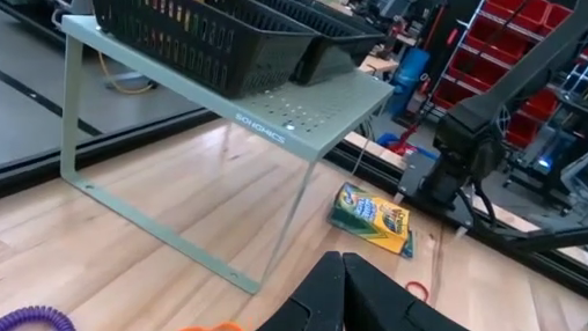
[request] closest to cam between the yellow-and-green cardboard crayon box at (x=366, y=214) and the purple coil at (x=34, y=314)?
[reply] the purple coil
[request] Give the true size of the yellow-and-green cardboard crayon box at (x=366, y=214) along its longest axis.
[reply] 105 millimeters
